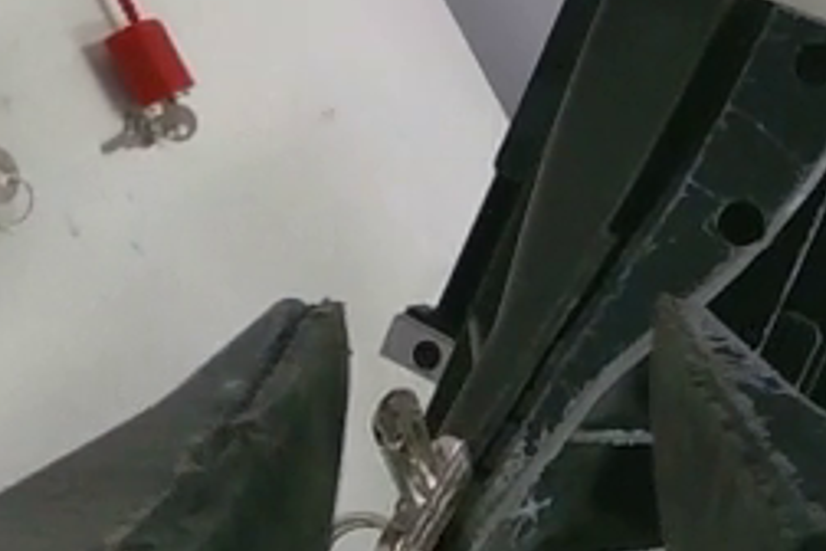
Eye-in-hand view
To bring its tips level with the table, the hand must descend 24.0 centimeters.
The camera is 30.6 centimeters above the table.
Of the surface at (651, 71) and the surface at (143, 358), the surface at (143, 358) is lower.
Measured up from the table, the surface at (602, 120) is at 23.7 centimeters.
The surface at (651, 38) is 24.8 centimeters above the table.
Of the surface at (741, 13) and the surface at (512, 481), the surface at (741, 13) is higher.
